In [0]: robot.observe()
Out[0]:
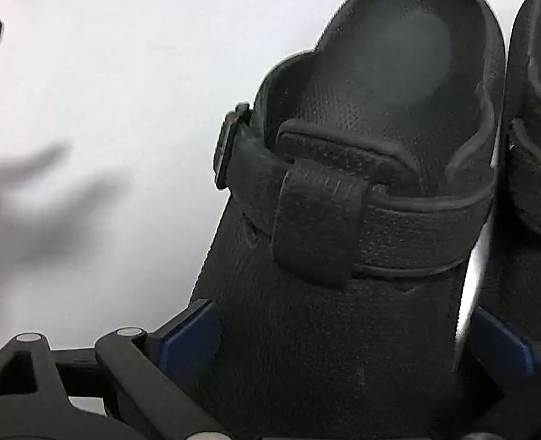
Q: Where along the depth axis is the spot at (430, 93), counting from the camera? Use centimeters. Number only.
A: 16.5
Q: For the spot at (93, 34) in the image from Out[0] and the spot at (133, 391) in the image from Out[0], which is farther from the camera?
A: spot at (93, 34) in the image from Out[0]
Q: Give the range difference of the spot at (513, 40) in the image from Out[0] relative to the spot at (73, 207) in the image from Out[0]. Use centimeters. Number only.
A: -8.6
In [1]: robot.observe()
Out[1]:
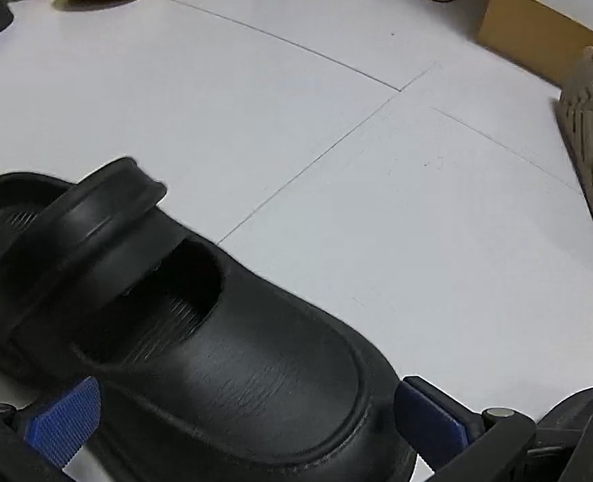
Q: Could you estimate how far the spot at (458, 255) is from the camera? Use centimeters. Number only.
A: 35.6
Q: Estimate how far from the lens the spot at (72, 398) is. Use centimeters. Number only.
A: 10.7
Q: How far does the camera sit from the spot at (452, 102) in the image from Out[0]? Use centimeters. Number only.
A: 16.1
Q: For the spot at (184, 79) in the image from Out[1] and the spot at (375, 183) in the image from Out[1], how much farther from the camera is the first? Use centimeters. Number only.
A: 6.0
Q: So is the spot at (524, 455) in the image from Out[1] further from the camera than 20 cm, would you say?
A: No
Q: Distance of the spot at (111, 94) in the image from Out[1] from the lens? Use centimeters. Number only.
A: 42.4
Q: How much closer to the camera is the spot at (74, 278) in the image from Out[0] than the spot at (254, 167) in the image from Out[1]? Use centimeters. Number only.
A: 11.4
